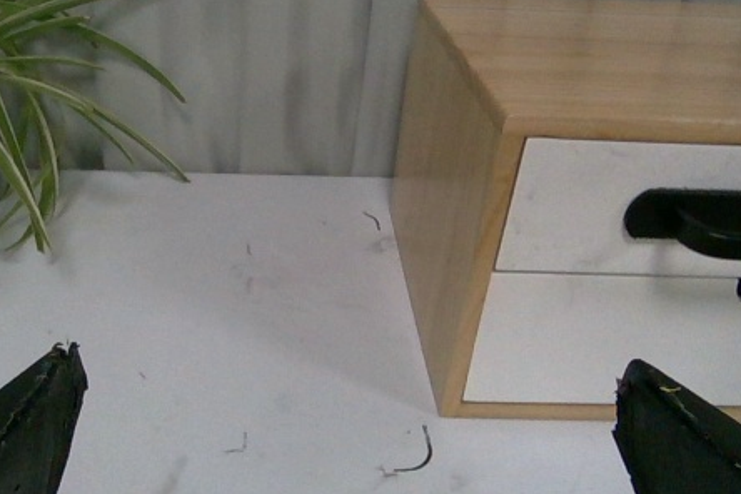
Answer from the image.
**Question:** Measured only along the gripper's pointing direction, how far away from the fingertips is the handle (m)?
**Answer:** 0.205

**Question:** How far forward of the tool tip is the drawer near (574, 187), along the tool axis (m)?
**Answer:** 0.219

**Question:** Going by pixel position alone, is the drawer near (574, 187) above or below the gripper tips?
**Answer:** above

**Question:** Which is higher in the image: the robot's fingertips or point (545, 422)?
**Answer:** the robot's fingertips

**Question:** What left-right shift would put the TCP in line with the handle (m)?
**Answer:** 0.215 right

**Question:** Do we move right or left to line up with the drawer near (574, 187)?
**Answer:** right

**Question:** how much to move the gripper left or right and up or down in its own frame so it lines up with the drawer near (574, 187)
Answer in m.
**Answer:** 0.140 right and 0.087 down

